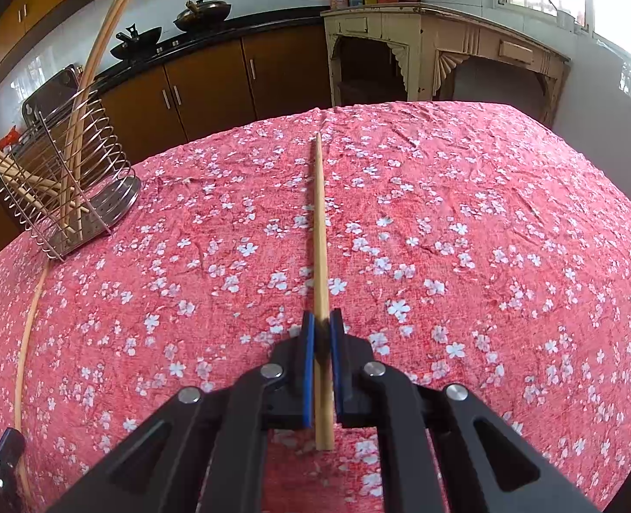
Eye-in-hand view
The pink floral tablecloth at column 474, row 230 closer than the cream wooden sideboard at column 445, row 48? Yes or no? Yes
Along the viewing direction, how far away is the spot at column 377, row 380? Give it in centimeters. 7
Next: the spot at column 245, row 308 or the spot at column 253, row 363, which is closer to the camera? spot at column 253, row 363
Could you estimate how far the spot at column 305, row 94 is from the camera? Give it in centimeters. 119
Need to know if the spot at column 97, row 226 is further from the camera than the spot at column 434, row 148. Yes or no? No
